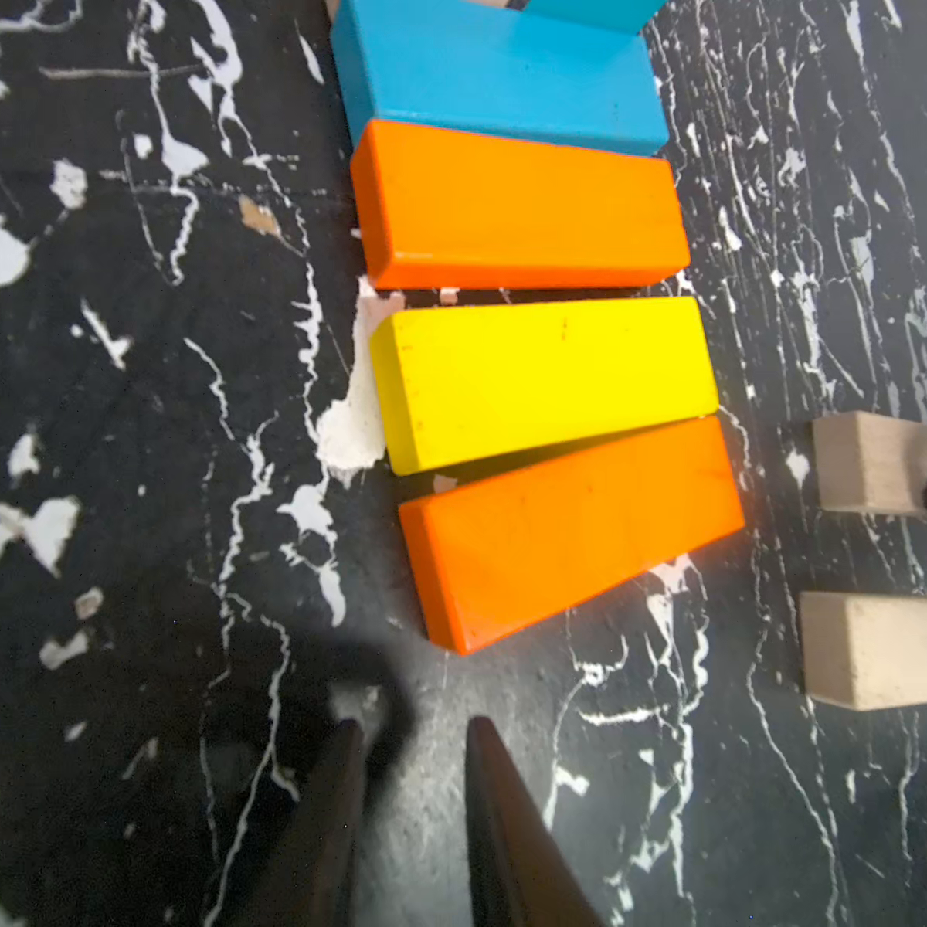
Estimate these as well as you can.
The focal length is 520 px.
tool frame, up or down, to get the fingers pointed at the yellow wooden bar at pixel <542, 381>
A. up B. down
A
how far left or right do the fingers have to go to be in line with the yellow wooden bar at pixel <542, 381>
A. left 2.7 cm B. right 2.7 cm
B
